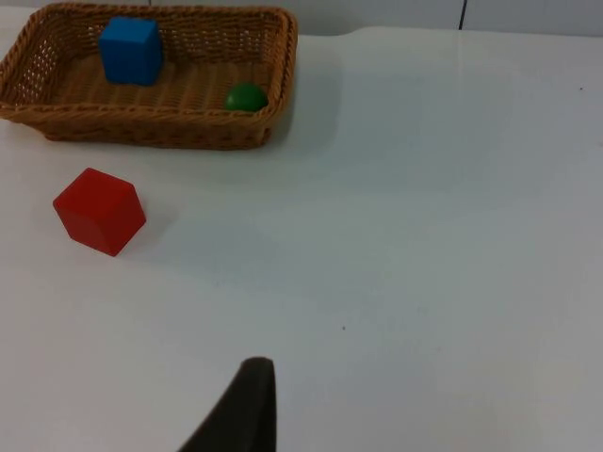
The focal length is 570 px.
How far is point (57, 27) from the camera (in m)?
0.660
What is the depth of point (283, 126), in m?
0.617
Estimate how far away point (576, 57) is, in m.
0.683
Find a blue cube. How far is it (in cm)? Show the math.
Position in the image: (130, 41)
Edges: (130, 18), (130, 83)
Apparent size = 83 - 18 = 65 px
Physical size ≈ 6.8 cm
Distance from the camera = focal length · physical size / apparent size = 570 · 6.8 / 65 = 59.6 cm
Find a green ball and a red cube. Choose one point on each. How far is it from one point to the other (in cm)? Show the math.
Green ball: pixel (246, 96), depth ≈ 56.9 cm
Red cube: pixel (99, 209), depth ≈ 47.3 cm
Difference across the image ≈ 16.2 cm
Depth difference = 56.9 - 47.3 = 9.6 cm
Total distance = √(difference across the image² + depth difference²) = √(16.2² + 9.6²) = 18.8 cm
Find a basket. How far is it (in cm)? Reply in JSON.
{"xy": [55, 89], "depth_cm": 64.5}
